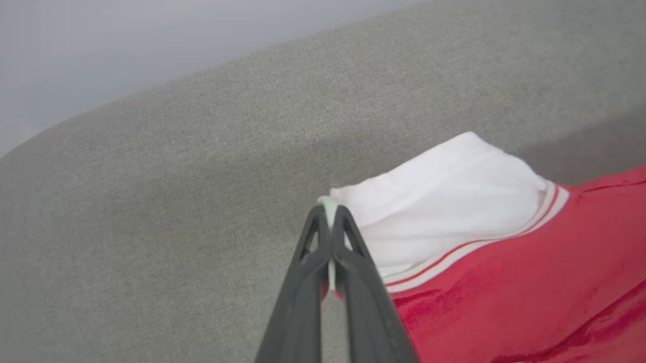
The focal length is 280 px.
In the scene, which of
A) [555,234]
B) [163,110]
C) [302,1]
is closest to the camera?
[555,234]

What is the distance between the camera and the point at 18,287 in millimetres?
265

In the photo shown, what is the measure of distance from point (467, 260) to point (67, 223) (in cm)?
36.3

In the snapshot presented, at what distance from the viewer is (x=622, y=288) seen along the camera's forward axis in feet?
0.727

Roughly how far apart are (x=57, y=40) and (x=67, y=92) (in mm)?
89

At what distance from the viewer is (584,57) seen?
0.305 meters

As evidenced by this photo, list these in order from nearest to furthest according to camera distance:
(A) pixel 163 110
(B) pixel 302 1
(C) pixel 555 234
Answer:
(C) pixel 555 234
(A) pixel 163 110
(B) pixel 302 1

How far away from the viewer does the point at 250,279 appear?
24.5 cm

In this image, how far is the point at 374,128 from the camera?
27.8 centimetres

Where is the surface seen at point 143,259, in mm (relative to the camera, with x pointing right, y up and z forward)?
(-159, -70, 256)

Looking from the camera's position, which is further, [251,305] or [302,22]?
[302,22]

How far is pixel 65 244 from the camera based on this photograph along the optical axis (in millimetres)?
268

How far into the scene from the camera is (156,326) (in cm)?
24.2

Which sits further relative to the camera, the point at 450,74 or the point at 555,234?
the point at 450,74

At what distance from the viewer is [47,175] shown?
0.290m

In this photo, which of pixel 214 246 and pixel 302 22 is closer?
pixel 214 246

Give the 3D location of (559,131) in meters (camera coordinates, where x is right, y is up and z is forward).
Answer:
(0.242, 0.051, 0.275)

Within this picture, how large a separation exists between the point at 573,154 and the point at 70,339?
1.639 feet

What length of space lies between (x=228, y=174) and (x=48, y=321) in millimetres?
208

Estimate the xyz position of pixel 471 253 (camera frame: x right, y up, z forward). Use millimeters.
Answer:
(117, -57, 220)

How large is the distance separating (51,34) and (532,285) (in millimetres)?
600

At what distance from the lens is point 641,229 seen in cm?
22.7

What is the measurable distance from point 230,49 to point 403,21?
0.267 m
